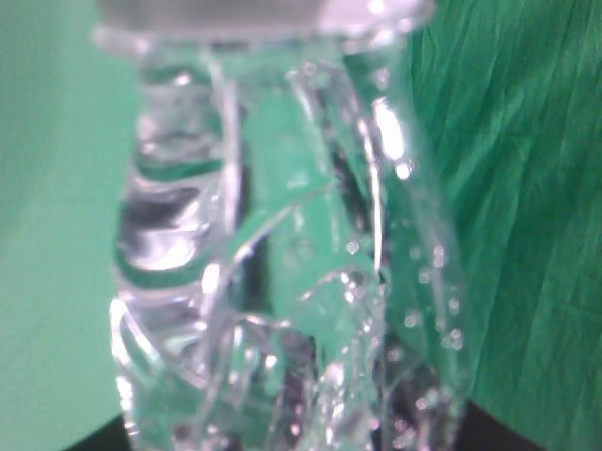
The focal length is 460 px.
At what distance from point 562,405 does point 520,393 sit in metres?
0.03

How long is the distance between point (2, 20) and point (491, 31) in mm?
330

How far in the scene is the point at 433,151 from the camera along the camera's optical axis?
15.17 inches

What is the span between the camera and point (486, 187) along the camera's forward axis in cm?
37.5

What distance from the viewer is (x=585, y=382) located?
0.36 metres

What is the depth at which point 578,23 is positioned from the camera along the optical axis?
0.35 metres

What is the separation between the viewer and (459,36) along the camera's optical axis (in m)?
0.38

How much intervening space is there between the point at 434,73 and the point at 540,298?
20.0cm

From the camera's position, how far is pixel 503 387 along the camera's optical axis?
15.01 inches

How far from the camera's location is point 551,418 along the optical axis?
0.37 m

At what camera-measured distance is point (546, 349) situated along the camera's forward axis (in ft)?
1.20

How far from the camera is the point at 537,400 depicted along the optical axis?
0.37 metres

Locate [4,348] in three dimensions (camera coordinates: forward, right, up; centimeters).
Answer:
(22.5, -14.4, -6.7)

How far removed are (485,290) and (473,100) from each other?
156 millimetres

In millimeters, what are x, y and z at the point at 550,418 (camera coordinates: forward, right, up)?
(369, 197, -167)

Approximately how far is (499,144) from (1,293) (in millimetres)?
347

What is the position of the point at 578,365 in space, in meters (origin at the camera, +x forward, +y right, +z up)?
(0.358, 0.212, -0.121)

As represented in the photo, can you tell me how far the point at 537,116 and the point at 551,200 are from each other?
66 millimetres
